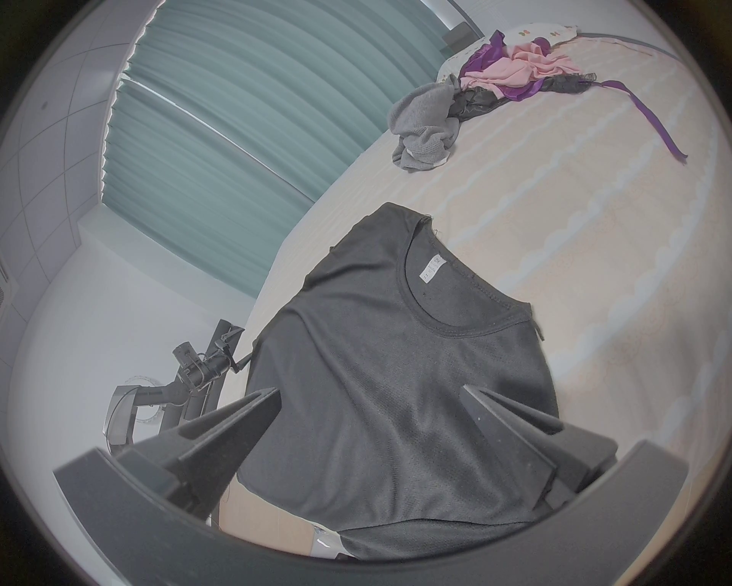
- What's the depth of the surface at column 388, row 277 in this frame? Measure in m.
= 0.253
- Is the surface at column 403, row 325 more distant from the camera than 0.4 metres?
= no
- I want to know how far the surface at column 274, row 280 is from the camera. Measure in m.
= 0.873
